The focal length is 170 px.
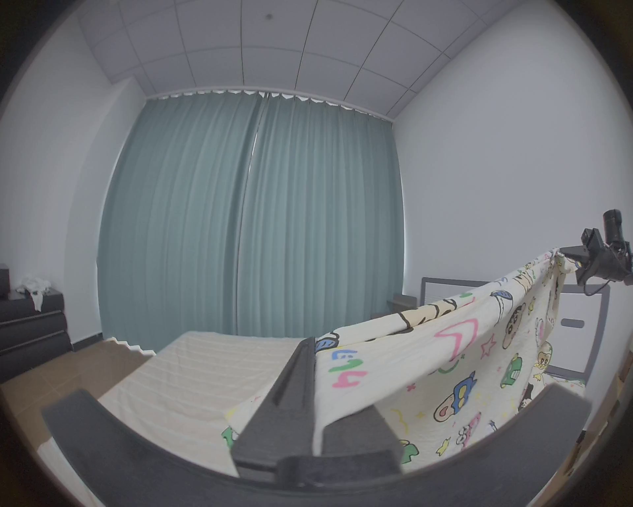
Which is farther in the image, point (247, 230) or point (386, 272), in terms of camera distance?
point (386, 272)

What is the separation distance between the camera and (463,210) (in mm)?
1042

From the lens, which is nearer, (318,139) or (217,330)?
(217,330)

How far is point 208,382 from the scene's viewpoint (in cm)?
55.8

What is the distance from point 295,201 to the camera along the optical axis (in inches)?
59.08

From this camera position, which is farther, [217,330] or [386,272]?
[386,272]

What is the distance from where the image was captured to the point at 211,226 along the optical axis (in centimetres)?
131.4

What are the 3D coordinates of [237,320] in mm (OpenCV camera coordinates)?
(-660, 565, 1309)

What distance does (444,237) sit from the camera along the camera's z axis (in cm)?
123.6

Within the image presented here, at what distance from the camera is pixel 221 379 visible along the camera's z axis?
0.60m

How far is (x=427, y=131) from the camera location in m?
1.31

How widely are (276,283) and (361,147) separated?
5.660 ft

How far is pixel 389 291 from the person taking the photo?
5.709ft

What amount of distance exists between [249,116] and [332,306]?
211.4cm

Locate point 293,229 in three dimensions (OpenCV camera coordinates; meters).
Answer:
(-0.198, -0.207, 1.480)

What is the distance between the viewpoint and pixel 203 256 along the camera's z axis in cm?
128.8

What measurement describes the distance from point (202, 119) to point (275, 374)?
232.9cm

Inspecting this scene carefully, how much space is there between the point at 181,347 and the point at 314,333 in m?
1.06

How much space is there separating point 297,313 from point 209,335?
72.7cm

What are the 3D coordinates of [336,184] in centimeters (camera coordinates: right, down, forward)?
(19.9, -68.6, 161.1)

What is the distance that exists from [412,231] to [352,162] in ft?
3.17
